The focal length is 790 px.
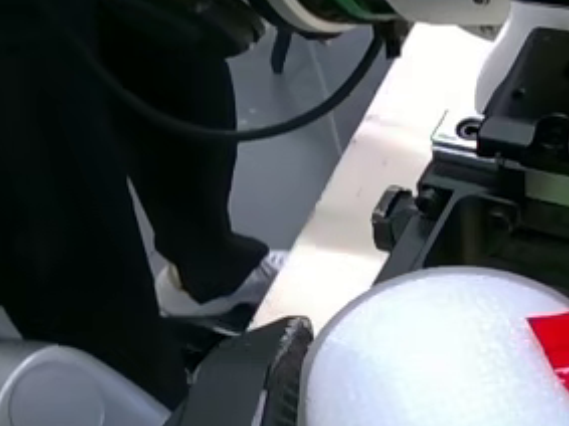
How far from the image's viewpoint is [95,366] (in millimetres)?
441

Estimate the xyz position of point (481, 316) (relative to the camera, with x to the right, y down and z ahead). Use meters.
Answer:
(0.024, 0.013, 0.095)

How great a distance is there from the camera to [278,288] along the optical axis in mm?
353

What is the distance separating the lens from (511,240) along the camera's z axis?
146 millimetres

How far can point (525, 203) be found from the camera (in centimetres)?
14.1

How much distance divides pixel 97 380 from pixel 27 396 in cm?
3.9

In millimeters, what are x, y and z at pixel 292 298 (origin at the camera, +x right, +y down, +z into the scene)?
(4, 37, 346)

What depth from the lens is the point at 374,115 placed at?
0.417 metres

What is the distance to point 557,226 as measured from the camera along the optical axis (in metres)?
0.139

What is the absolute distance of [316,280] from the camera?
1.146 feet

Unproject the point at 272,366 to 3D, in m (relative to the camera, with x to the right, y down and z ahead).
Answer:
(-0.001, 0.016, 0.085)

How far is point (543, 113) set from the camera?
0.132 m

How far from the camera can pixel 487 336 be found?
9.2cm
